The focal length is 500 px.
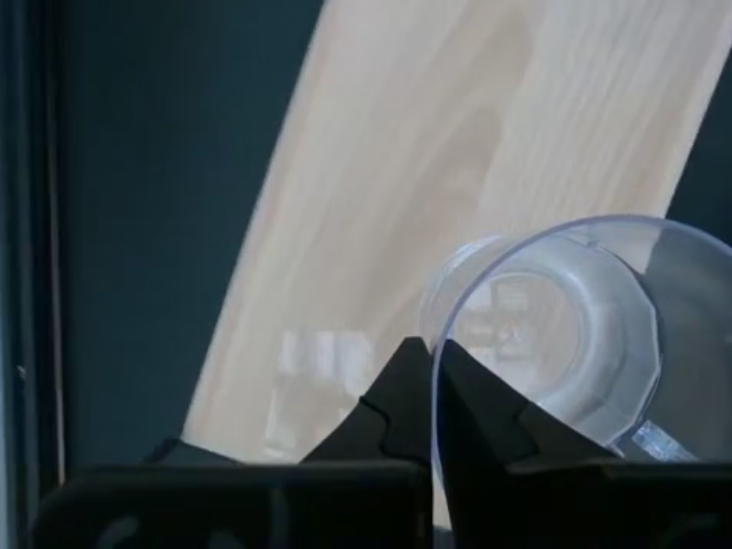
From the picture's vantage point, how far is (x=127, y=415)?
0.305 m

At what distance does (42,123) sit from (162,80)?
0.251 ft

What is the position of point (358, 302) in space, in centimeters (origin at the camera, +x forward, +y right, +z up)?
(25.2, -0.4, -1.4)

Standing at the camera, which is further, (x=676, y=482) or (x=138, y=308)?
(x=138, y=308)

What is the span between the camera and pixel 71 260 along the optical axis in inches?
11.89

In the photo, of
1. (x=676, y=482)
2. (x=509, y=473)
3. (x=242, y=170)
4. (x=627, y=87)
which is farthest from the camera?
(x=242, y=170)

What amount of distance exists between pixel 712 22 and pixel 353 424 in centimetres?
28.1

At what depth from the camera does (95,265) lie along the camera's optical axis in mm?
301

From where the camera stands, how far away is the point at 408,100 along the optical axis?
244 millimetres

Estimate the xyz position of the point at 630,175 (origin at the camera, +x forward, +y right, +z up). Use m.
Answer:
(0.242, 0.133, 0.050)

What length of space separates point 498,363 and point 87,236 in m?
0.255

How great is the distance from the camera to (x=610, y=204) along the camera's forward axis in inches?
9.58

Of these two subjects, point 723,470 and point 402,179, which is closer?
point 723,470

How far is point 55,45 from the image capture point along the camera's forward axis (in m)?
0.295

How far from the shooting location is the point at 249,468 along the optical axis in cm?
3.6

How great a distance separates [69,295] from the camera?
11.91 inches

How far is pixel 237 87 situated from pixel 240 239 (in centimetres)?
8.7
